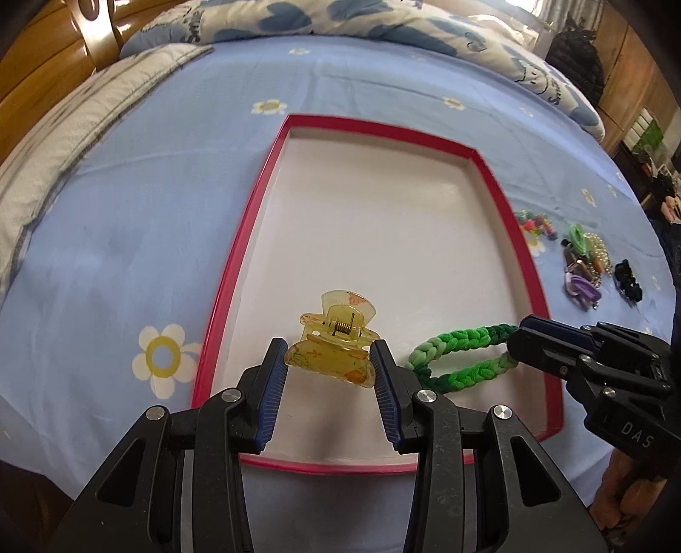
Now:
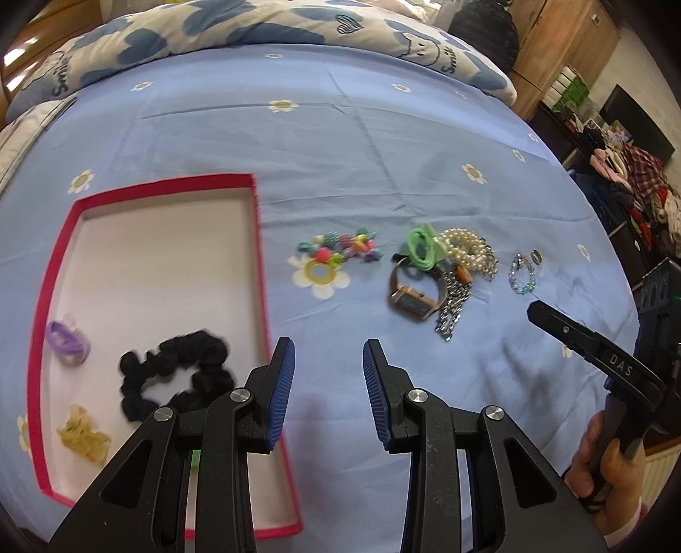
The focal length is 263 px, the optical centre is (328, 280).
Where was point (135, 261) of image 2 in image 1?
[379, 185]
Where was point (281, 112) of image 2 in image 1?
[456, 109]
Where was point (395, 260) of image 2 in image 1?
[563, 243]
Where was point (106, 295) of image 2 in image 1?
[348, 205]
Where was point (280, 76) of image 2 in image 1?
[435, 77]
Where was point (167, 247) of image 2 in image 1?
[410, 183]
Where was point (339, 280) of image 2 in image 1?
[540, 246]
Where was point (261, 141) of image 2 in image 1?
[453, 127]
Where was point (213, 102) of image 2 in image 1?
[392, 83]
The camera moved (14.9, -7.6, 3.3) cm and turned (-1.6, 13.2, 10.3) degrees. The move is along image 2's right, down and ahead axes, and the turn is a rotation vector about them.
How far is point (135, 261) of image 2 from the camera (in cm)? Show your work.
In image 1: (379, 185)
Lens distortion: too large to triangulate
Depth by eye ≈ 18.7 cm
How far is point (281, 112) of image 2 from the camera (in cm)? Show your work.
In image 1: (456, 109)
Lens distortion: too large to triangulate
Depth by eye ≈ 33.0 cm
